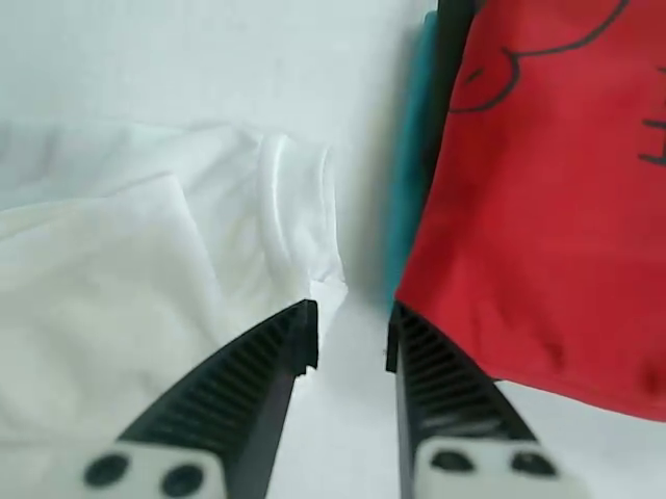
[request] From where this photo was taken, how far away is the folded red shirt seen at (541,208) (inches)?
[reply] I'd say 5.6 inches.
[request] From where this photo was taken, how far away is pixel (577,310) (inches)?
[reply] I'd say 5.6 inches.
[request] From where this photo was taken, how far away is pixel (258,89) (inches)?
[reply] I'd say 7.9 inches.
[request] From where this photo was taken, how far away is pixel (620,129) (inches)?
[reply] I'd say 5.9 inches.
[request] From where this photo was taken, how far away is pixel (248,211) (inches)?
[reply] I'd say 7.6 inches.
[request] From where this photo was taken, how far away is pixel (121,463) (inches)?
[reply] I'd say 2.9 inches.
